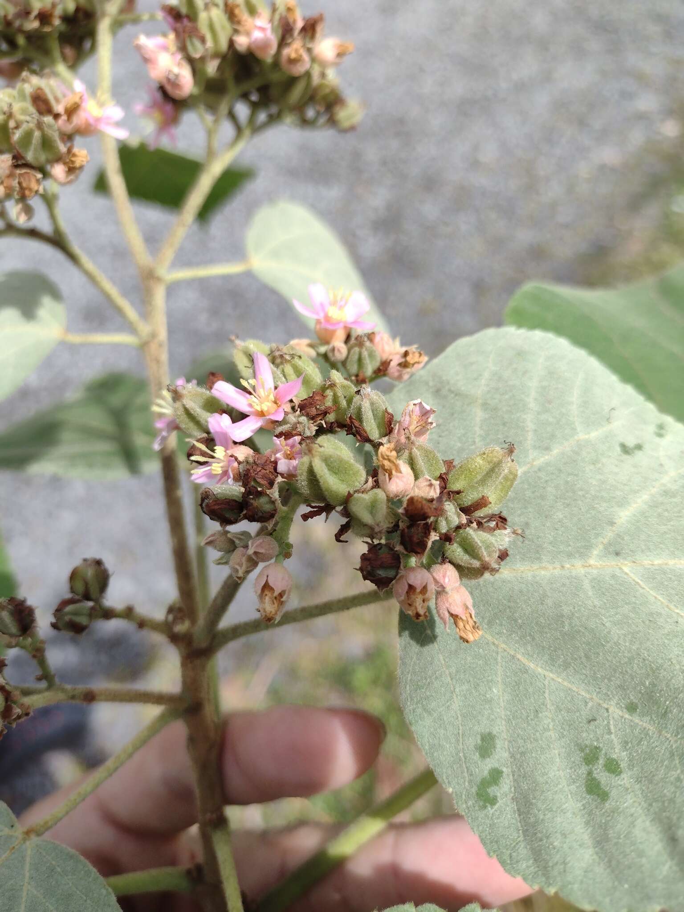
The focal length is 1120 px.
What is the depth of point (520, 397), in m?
0.18
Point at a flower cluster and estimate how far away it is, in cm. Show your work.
Location: (337, 473)
Opposite edges: (179, 380), (493, 572)
Apparent size = √((493 - 179)² + (572 - 380)²) = 368 px
True size ≈ 5.5 cm
Depth = focal length × true size / apparent size = 1120 × 5.5 / 368 = 16.7 cm
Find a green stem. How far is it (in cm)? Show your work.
Location: (296, 616)
Opposite edges: (213, 640), (389, 593)
Apparent size = √((389 - 213)² + (640 - 593)²) = 182 px
True size ≈ 2.8 cm
Depth = focal length × true size / apparent size = 1120 × 2.8 / 182 = 17.2 cm
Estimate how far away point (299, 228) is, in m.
0.25
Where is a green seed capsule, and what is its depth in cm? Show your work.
Location: (328, 471)
Opposite edges: (326, 434), (333, 505)
Apparent size = √((333 - 326)² + (505 - 434)²) = 71 px
True size ≈ 1.0 cm
Depth = focal length × true size / apparent size = 1120 × 1.0 / 71 = 15.8 cm
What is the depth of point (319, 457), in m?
0.16
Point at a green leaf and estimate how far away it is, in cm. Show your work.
Location: (169, 178)
Opposite edges: (100, 173), (239, 187)
Apparent size = √((239 - 100)² + (187 - 173)²) = 140 px
True size ≈ 3.4 cm
Depth = focal length × true size / apparent size = 1120 × 3.4 / 140 = 27.2 cm
